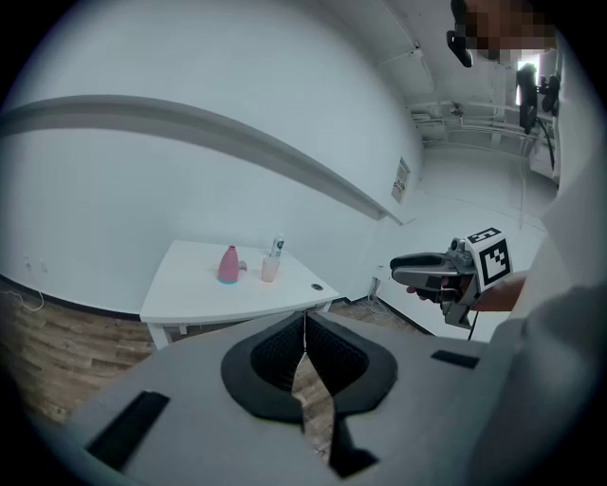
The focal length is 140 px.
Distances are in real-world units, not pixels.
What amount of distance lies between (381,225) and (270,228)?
1581 millimetres

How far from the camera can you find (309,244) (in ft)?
4.386

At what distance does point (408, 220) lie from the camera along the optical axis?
2.111m

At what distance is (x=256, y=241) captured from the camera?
3.417 feet

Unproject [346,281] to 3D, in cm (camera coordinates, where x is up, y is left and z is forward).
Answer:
(-54.3, -59.7, 194.8)

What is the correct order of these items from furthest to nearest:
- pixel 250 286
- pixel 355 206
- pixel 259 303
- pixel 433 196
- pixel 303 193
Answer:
pixel 433 196 → pixel 355 206 → pixel 303 193 → pixel 250 286 → pixel 259 303

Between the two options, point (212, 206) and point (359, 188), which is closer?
point (212, 206)

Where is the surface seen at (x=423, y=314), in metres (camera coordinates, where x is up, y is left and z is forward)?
(-1.169, -1.942, 1.791)

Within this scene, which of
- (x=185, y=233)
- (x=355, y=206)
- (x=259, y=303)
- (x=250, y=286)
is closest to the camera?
(x=259, y=303)

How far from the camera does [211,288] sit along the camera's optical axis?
0.473 meters

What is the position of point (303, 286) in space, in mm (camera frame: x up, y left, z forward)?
(-221, 8, 715)

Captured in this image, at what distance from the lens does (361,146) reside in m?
1.093

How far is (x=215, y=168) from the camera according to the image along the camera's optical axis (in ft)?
2.398

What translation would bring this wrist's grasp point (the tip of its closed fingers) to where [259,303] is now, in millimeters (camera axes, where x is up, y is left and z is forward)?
(-169, 175, 383)

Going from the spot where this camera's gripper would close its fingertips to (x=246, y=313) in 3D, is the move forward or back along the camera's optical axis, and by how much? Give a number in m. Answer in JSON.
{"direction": "forward", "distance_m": 0.322}

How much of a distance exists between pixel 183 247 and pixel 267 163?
0.749 m

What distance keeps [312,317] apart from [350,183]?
1300 mm

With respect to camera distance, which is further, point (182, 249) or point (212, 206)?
point (212, 206)

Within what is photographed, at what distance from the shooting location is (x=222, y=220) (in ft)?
2.816

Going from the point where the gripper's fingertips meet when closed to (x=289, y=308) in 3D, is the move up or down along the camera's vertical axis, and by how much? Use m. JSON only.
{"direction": "down", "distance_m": 0.210}

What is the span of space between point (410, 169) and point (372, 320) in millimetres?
2317

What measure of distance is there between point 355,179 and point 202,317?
54.08 inches

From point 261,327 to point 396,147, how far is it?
2149 mm

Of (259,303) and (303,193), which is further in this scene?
(303,193)

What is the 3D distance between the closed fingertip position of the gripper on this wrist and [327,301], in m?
0.624

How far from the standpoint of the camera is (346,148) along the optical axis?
39.95 inches

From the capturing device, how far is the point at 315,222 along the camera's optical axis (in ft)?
4.223
